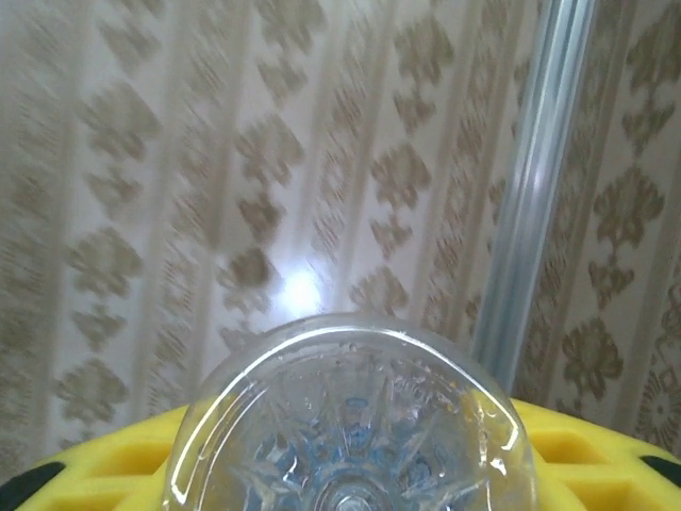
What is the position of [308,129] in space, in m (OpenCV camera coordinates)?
(-0.036, -0.128, 0.424)

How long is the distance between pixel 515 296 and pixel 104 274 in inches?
16.95

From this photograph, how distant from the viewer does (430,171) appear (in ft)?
1.495

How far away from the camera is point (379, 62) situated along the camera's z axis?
0.428m

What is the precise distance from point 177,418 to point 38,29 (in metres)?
0.438

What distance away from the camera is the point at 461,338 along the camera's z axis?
1.614 ft

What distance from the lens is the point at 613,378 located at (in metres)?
0.346

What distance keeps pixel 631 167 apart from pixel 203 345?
43.8 centimetres

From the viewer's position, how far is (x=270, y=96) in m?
0.412

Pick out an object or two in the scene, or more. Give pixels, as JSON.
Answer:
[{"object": "clear bottle", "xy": [346, 426]}]

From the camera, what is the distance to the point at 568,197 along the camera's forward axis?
1.390 feet

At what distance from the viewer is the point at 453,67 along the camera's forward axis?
44.4 cm

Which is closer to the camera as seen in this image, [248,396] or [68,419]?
[248,396]

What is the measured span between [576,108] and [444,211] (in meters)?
0.170

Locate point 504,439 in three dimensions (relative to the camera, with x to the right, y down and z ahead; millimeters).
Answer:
(26, 30, 67)

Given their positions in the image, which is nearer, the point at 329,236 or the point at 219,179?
the point at 219,179

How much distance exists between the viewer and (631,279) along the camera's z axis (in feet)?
1.125

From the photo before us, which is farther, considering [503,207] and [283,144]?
[503,207]
